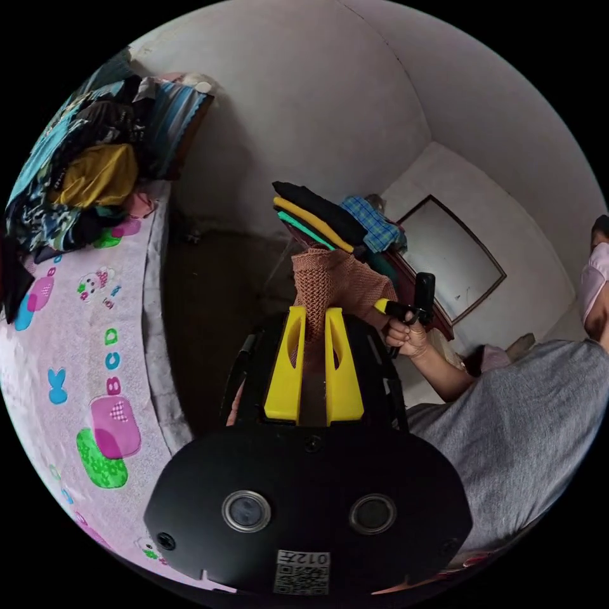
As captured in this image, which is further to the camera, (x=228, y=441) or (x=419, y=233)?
(x=419, y=233)

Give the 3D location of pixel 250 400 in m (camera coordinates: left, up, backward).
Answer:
(0.022, -0.037, -0.065)

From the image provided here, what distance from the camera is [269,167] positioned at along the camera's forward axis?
4.508ft

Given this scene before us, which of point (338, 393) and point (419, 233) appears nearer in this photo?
point (338, 393)

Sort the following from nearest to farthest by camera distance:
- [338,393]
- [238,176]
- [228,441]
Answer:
1. [228,441]
2. [338,393]
3. [238,176]

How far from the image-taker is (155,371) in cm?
28.3

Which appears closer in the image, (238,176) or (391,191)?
(238,176)

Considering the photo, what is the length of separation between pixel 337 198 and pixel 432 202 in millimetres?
1379

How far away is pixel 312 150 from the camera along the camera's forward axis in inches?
52.65

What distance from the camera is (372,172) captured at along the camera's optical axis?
183.1 centimetres

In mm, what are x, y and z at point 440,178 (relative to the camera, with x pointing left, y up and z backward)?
(-1855, 1802, -1626)

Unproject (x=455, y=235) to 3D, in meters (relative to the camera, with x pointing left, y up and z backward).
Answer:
(-2.024, 0.996, -1.781)

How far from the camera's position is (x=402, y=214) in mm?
2196

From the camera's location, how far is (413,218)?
2.114 m

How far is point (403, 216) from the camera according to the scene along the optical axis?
2202 mm

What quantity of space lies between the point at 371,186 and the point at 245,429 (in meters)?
2.882

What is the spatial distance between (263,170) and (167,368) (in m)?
1.811

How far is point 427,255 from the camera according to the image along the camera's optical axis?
214.3cm

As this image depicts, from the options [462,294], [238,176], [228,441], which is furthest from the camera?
[462,294]

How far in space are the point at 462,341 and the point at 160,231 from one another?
3.340m

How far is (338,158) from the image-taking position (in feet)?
4.997

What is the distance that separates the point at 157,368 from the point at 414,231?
2.943m

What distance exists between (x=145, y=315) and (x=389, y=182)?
120.28 inches
